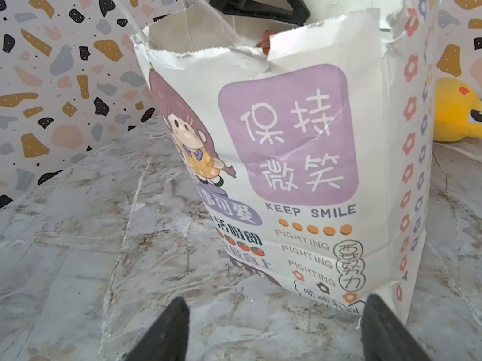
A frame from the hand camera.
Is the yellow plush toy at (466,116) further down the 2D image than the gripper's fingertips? no
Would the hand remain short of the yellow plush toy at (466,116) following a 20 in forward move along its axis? no
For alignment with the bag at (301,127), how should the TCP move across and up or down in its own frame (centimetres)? 1.5 cm right, then 2.4 cm up
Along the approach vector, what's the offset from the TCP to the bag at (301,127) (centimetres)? 7.9 cm
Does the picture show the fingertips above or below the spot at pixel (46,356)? above
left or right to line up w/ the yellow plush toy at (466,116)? right
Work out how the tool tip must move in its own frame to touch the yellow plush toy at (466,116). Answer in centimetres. 26.5 cm right, then 6.7 cm down, then 31.3 cm forward
